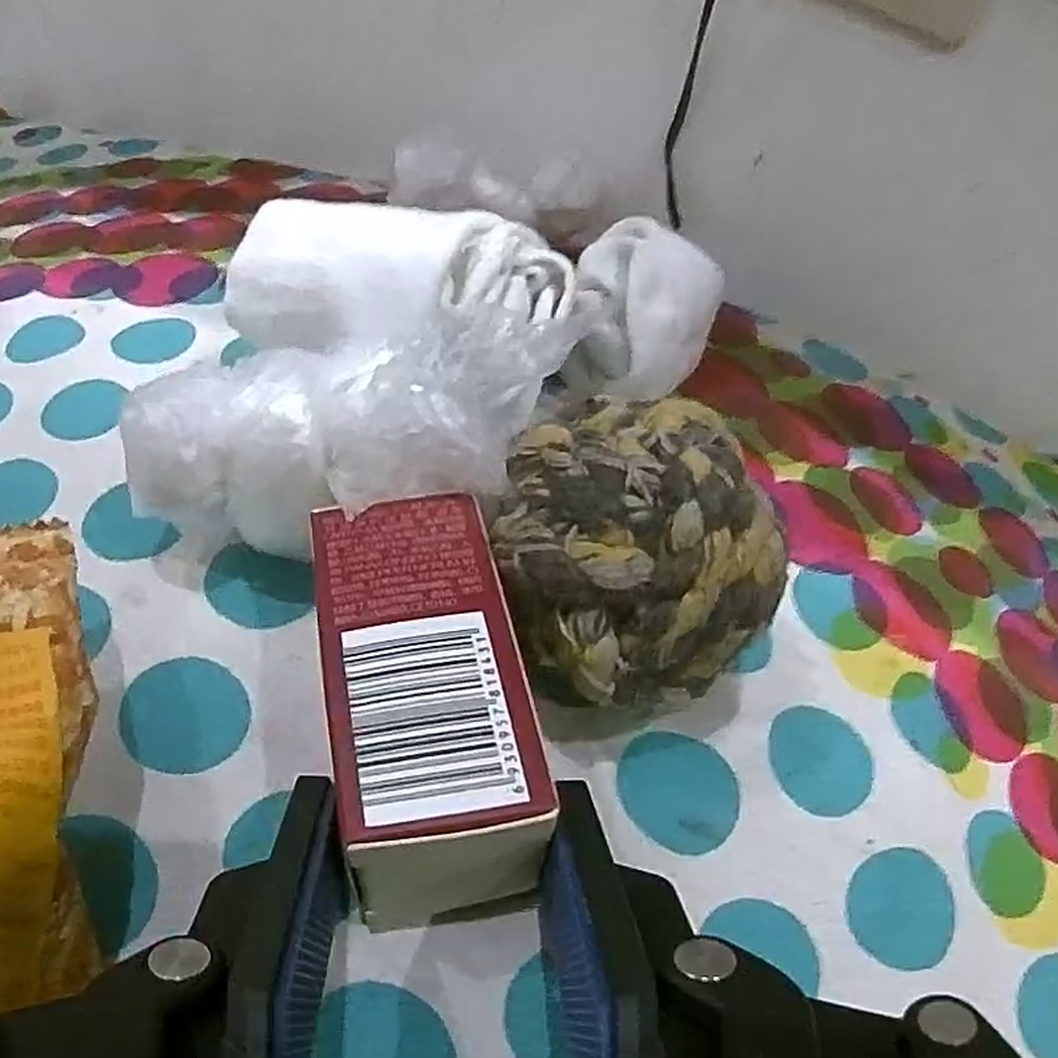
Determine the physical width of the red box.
28 millimetres.
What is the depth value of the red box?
113 millimetres.
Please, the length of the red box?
64 millimetres.
